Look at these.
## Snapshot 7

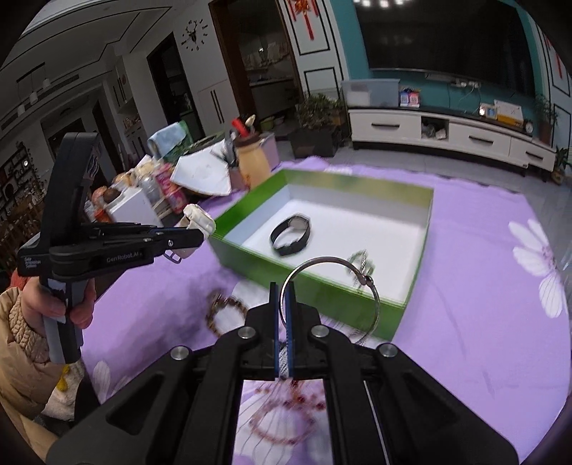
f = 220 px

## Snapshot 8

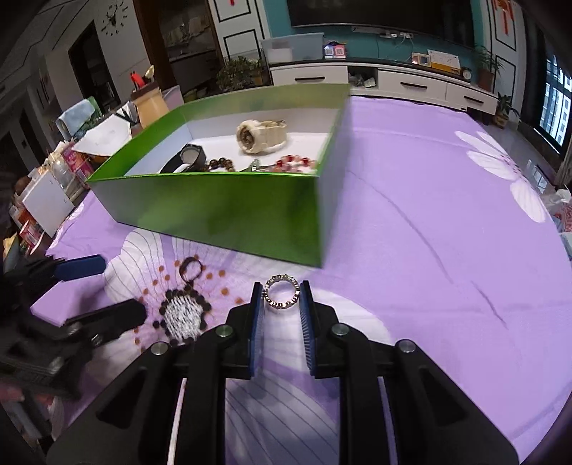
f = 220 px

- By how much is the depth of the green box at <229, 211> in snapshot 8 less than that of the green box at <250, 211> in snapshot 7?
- 242 millimetres
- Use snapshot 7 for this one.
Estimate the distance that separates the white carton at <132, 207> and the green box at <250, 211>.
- 307 millimetres
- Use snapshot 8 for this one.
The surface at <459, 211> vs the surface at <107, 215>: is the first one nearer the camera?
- yes
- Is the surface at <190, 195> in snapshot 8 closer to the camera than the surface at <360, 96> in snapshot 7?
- yes
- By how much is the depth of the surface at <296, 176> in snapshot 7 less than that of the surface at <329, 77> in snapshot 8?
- 951 millimetres
